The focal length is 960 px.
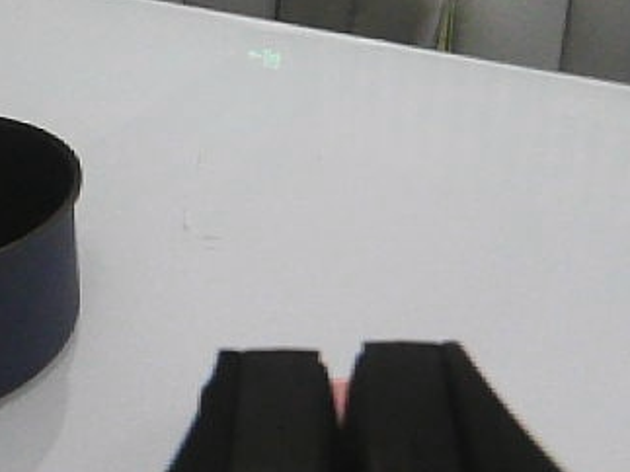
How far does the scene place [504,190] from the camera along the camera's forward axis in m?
0.673

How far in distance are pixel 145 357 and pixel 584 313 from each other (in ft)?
0.806

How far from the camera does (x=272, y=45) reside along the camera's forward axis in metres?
0.901

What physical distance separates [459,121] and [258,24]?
0.278 meters

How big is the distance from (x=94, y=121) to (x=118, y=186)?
11.0 cm

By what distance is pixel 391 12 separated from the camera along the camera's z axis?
1.116m

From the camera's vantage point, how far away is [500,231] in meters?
0.623

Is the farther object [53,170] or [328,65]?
[328,65]

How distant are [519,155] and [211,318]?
11.97 inches

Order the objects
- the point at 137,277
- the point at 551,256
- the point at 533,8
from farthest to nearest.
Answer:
the point at 533,8
the point at 551,256
the point at 137,277

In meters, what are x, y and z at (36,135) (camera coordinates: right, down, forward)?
(-0.150, -0.054, 0.516)

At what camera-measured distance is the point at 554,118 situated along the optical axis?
2.569 feet

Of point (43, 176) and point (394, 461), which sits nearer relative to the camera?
point (394, 461)

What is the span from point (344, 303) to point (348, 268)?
0.121ft

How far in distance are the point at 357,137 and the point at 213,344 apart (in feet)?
0.902

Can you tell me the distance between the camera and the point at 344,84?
0.825 m

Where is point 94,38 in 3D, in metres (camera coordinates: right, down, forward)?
(-0.208, -0.187, 0.895)

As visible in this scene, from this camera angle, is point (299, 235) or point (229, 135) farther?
point (229, 135)

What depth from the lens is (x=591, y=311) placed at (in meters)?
0.553

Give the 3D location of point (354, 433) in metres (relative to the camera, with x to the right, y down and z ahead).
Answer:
(0.004, 0.019, 0.096)

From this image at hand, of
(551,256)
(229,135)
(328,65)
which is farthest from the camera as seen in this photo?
(328,65)

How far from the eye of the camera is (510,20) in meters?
1.078

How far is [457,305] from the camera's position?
0.551 meters
